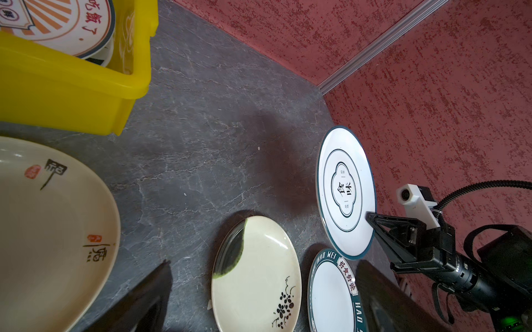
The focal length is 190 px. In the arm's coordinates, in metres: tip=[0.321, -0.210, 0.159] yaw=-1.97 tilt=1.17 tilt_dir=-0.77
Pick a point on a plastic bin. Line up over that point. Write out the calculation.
Plastic bin: at (61, 92)
Going straight down, the gripper lands at: (164, 283)
Error right in the image ≈ -0.121 m
Error up in the image ≈ 0.107 m
Image right, in the arm's axes = (cos(yaw), sin(yaw)) = (cos(-1.97), sin(-1.97)) = (-0.389, -0.921)
Image up, in the arm's axes = (-sin(yaw), cos(yaw)) = (0.921, -0.389)
Move = error right · image right + error up · image up = -0.121 · (-0.389, -0.921) + 0.107 · (0.921, -0.389) = (0.146, 0.070) m
Target = tip + move = (0.321, -0.210) + (0.146, 0.070) = (0.467, -0.140) m
Length of the move = √(0.146² + 0.070²) = 0.162 m
Lined up before moving (within 0.02 m)? 0.162 ≥ 0.02, so no
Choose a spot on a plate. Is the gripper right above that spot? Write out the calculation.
Plate: at (255, 287)
Going straight down, the gripper lands at: (164, 283)
Error right in the image ≈ 0.117 m
Error up in the image ≈ -0.003 m
Image right, in the arm's axes = (cos(yaw), sin(yaw)) = (cos(-1.97), sin(-1.97)) = (-0.389, -0.921)
Image up, in the arm's axes = (-sin(yaw), cos(yaw)) = (0.921, -0.389)
Move = error right · image right + error up · image up = 0.117 · (-0.389, -0.921) + (-0.003) · (0.921, -0.389) = (-0.048, -0.107) m
Target = tip + move = (0.321, -0.210) + (-0.048, -0.107) = (0.273, -0.317) m
Length of the move = √((-0.048)² + (-0.107)²) = 0.117 m
Lined up (within 0.02 m)? 0.117 ≥ 0.02, so no
